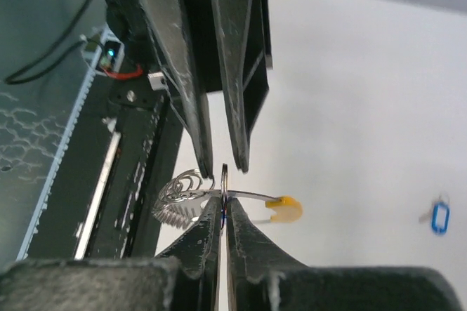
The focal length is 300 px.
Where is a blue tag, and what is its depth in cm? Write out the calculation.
Location: (440, 217)
Edges: (438, 234), (442, 202)
Apparent span = sqrt((442 - 438)^2 + (234 - 202)^2) = 32 px
Real span ≈ 4.9 cm
Distance from the camera = focal length * real span / apparent span = 300 * 4.9 / 32 = 45.9 cm
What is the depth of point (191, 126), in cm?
13.6
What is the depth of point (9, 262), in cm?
37.4
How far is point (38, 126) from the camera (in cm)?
43.9
